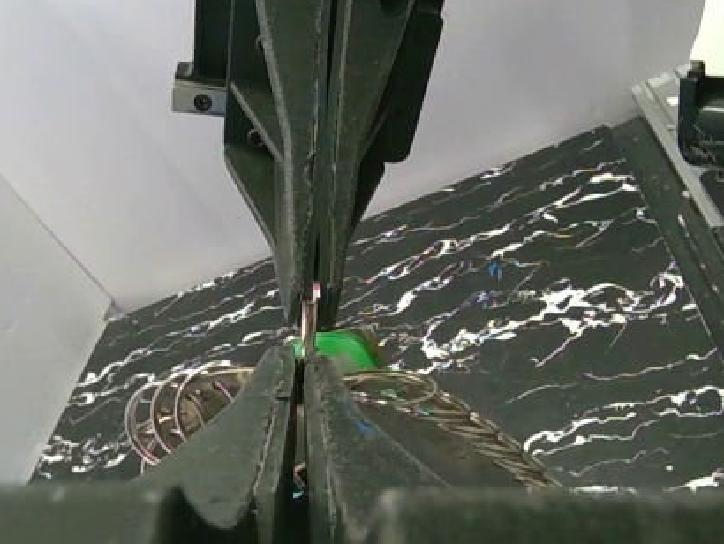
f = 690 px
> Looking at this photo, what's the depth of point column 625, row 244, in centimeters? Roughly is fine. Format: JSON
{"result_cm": 61}
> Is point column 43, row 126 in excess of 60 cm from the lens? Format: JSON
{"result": true}
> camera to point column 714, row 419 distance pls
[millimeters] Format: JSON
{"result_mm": 451}
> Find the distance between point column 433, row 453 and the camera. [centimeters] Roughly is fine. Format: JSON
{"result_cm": 9}
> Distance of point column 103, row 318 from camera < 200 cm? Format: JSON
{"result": true}
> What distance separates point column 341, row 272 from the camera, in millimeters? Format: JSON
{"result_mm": 166}
